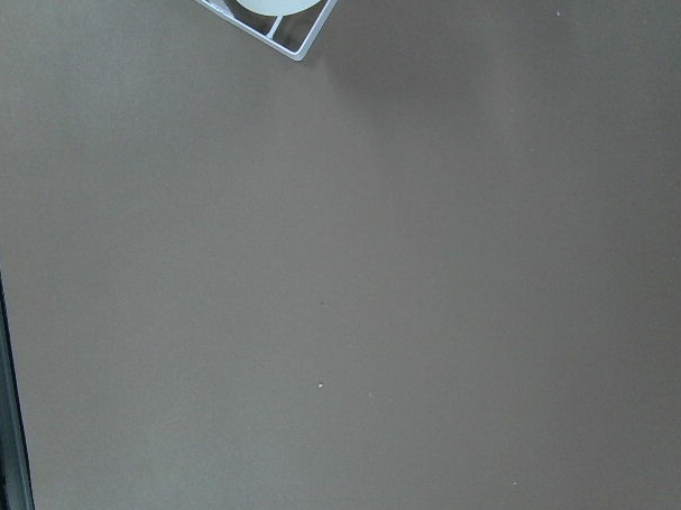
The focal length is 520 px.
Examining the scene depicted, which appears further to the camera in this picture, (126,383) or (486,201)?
(126,383)

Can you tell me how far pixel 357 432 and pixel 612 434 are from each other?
183mm

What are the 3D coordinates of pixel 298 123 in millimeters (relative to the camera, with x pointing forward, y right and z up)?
(391, -31, 98)

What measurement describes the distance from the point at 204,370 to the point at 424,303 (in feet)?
0.58

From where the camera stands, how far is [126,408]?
41.0 cm

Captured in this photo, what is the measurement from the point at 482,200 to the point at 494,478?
0.20 m

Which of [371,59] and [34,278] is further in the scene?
[34,278]

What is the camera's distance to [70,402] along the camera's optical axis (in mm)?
414

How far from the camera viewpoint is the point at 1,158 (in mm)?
414

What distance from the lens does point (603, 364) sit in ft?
1.23

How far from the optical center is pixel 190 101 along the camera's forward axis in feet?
1.31

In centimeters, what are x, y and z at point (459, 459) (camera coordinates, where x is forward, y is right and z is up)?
(38.7, 8.8, -15.1)

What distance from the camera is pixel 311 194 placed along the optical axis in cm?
39.2

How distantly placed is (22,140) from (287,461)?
1.077 ft

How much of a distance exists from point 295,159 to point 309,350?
14.4cm

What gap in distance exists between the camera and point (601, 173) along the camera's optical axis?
0.37 m

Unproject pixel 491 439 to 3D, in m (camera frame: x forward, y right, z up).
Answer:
(0.384, 0.111, -0.136)

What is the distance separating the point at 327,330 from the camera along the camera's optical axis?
0.39 m

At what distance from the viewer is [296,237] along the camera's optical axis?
15.50 inches

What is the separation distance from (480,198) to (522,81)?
0.291 feet
